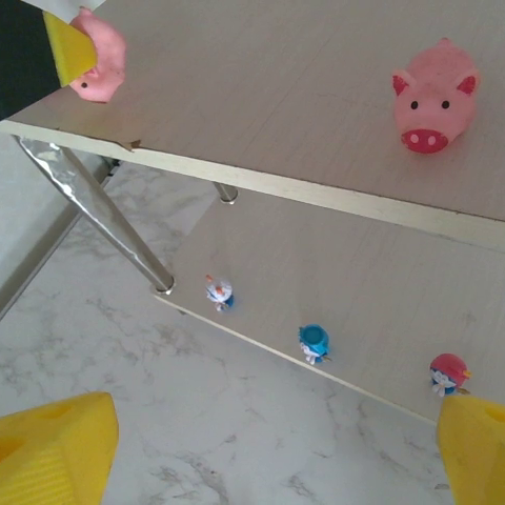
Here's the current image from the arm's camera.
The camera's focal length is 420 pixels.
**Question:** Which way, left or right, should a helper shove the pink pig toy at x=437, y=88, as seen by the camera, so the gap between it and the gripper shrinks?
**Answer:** left

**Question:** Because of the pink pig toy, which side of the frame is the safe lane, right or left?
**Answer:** left

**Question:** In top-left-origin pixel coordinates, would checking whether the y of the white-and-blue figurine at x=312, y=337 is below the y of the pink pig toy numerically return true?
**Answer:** no

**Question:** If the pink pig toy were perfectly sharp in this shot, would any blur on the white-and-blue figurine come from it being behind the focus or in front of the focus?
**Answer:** behind the focus

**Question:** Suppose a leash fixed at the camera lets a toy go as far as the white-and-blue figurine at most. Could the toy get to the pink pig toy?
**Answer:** yes

